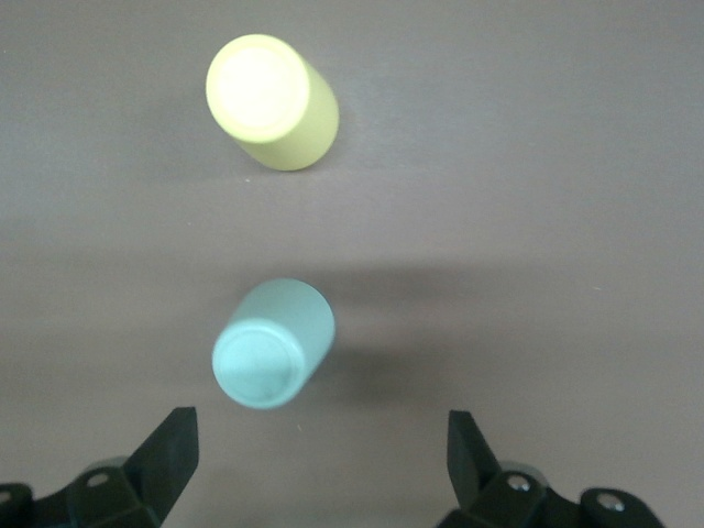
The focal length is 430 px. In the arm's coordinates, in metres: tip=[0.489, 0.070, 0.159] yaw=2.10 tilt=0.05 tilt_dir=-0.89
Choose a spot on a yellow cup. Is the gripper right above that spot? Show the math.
Yellow cup: pixel (267, 96)
Where the gripper would land: (348, 317)
Gap right in the picture: about -0.036 m
Gap up in the picture: about 0.143 m
Picture right, in the arm's axes = (cos(yaw), sin(yaw)) = (cos(2.10), sin(2.10)) = (-0.505, 0.863)
Picture up, in the arm's axes = (-sin(yaw), cos(yaw)) = (-0.863, -0.505)
Move = gap right * picture right + gap up * picture up = -0.036 * (-0.505, 0.863) + 0.143 * (-0.863, -0.505) = (-0.105, -0.103) m
Target = tip + move = (0.489, 0.070) + (-0.105, -0.103) = (0.384, -0.033) m
Length of the move = sqrt((-0.105)^2 + (-0.103)^2) = 0.147 m
Lined up (within 0.02 m)? 0.147 >= 0.02, so no
